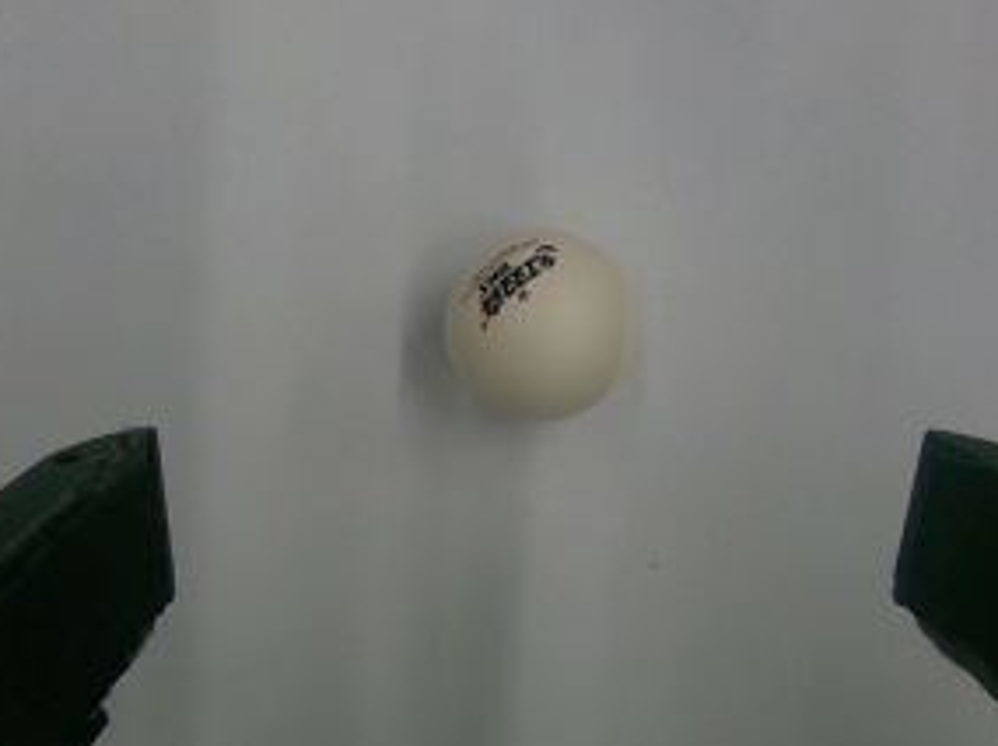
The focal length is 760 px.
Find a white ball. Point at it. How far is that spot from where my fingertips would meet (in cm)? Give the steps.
Where the fingertips would meet: at (530, 457), depth ≈ 11.4 cm
White ball: at (537, 323), depth ≈ 14.5 cm
Ahead = object depth - fingertip depth = 14.5 - 11.4 = 3.1 cm
Right of the fingertips ≈ 0.4 cm
Down from the fingertips ≈ -2.3 cm
Straight-line distance = √(ahead² + right² + down²) = √(3.1² + 0.4² + (-2.3)²) = 3.9 cm
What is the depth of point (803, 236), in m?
0.19
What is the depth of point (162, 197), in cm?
17.8
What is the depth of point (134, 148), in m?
0.18
